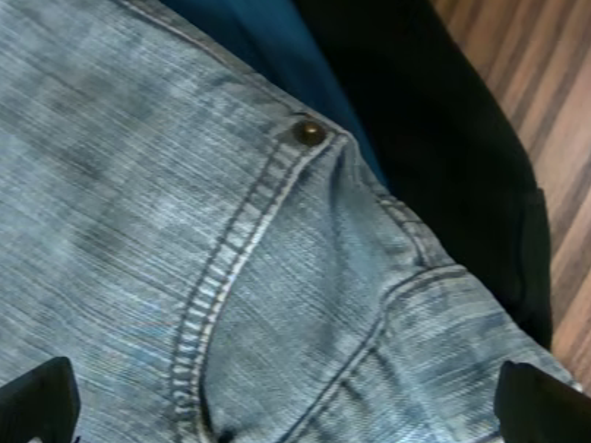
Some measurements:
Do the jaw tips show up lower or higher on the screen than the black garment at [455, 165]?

lower

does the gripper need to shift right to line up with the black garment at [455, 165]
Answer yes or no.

yes

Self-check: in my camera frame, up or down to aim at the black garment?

up

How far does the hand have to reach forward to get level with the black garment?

7.1 centimetres

